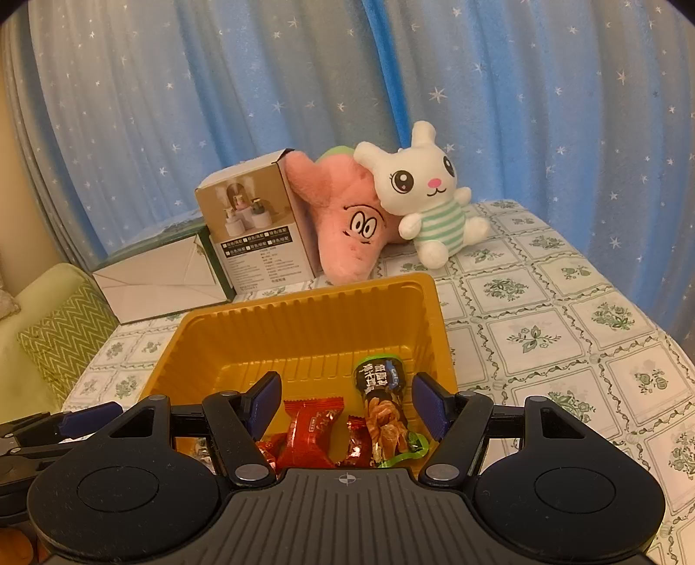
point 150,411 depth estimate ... 0.076 m
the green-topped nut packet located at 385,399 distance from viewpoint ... 0.239 m
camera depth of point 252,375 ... 0.337 m
